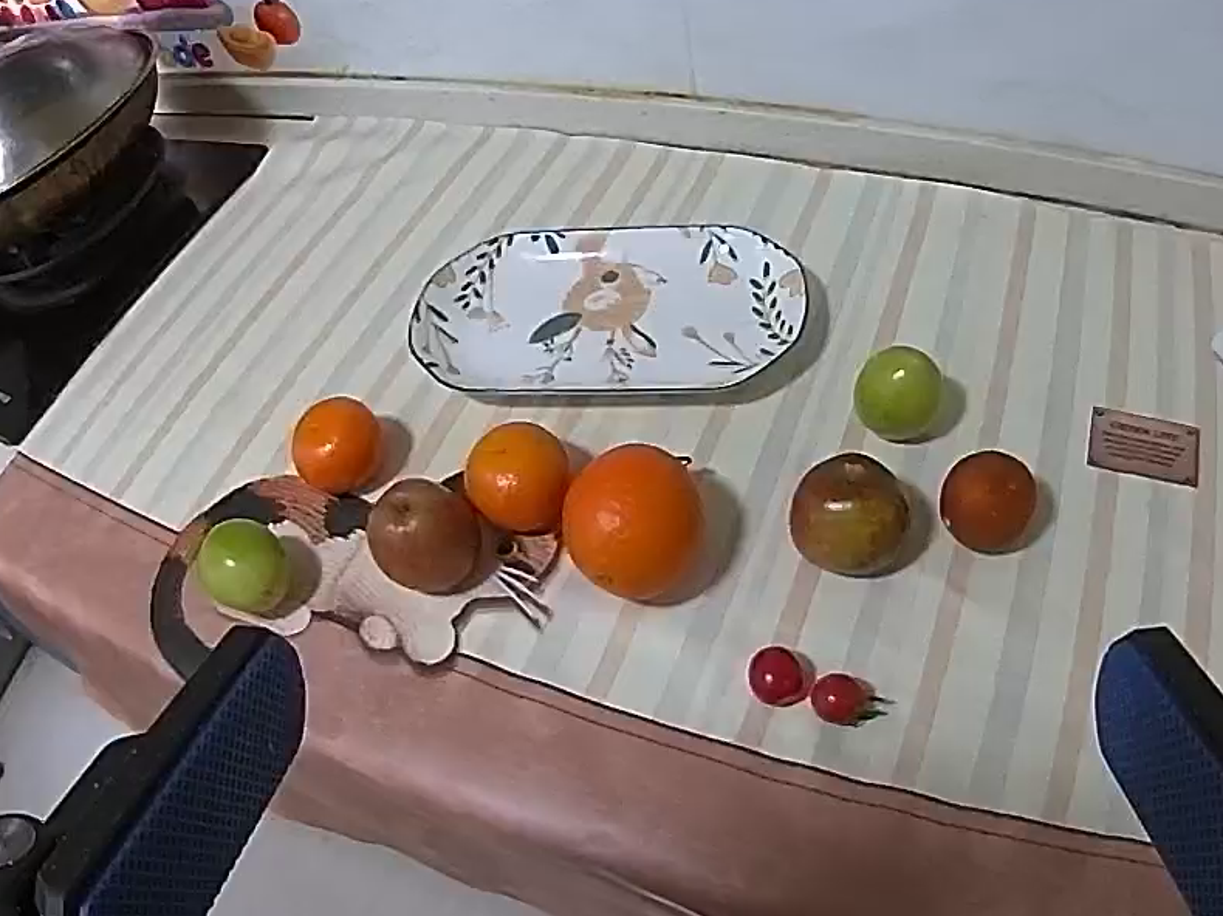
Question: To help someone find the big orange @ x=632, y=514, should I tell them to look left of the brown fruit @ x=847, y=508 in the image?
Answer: yes

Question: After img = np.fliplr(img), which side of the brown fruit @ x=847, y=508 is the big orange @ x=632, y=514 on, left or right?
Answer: right

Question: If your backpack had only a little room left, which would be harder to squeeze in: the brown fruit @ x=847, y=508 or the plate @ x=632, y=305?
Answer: the plate

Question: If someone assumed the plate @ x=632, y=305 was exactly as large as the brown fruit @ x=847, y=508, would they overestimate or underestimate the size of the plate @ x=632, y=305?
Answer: underestimate

